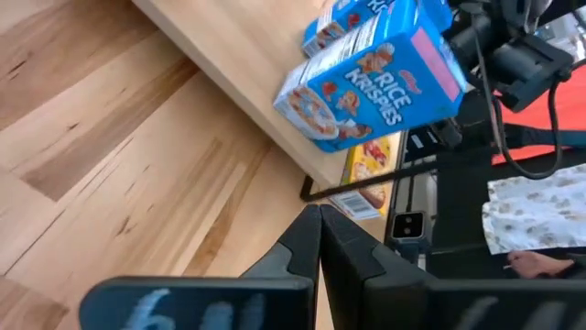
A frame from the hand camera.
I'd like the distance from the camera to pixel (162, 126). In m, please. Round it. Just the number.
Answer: 0.22
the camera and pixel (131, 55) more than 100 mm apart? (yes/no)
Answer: Yes.
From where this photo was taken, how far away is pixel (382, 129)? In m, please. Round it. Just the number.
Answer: 0.24
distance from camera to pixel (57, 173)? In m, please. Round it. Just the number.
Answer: 0.17
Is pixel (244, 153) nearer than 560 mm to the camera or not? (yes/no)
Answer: Yes.
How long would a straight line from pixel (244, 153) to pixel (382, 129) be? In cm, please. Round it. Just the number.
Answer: 12
